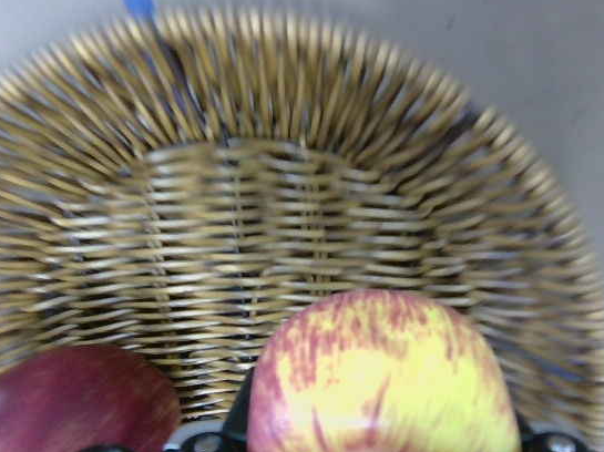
So how far away from us is the spot at pixel column 387, row 318 in this picture (centimetres)? Roughly is fine.
=> 12 cm
Depth to the spot at pixel column 17, row 413, please. (Unit: centimetres) Roughly is fine.
=> 16 cm
How far back from the lens is the spot at pixel column 484, row 205 (centimetres)? Roughly is fine.
=> 17 cm
Quick one: the spot at pixel column 379, row 420 nearer the lens than the spot at pixel column 554, row 42?
=> yes
Find out if the spot at pixel column 566, row 89 is farther than 10 cm from the camera
=> yes
depth from camera for the spot at pixel column 218, row 89
(Unit: centimetres) Roughly is fine.
=> 17 cm
The spot at pixel column 218, row 89 to the spot at pixel column 484, row 205, how far (centimetres)? Roughly is fine.
=> 9 cm
